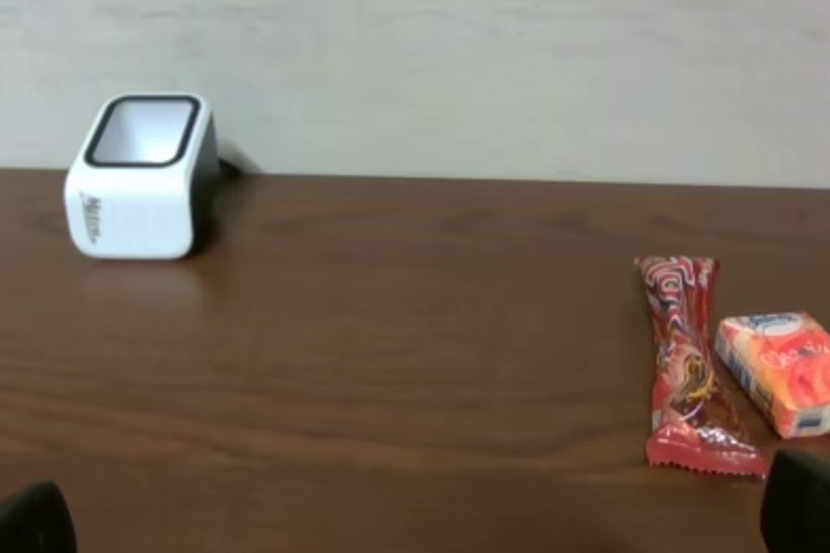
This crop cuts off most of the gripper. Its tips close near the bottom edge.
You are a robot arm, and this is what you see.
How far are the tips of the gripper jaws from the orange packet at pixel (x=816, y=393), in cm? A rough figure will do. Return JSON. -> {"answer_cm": 31}
